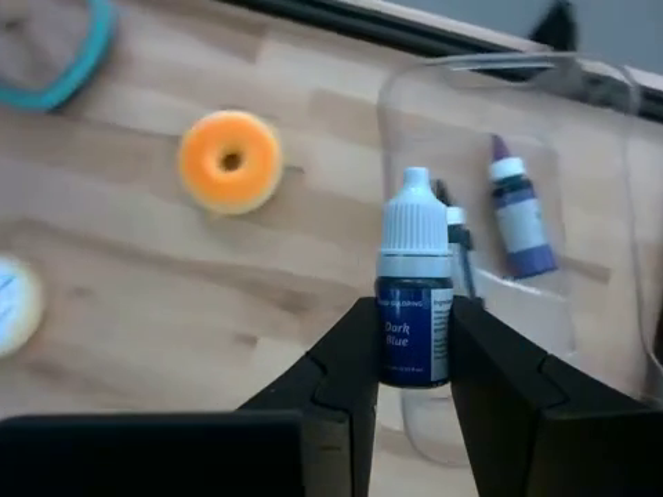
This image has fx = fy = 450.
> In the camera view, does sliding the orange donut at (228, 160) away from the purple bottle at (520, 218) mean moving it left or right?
left
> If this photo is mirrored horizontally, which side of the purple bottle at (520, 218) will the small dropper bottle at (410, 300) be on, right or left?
right
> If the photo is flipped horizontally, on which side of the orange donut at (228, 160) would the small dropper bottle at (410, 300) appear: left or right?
left
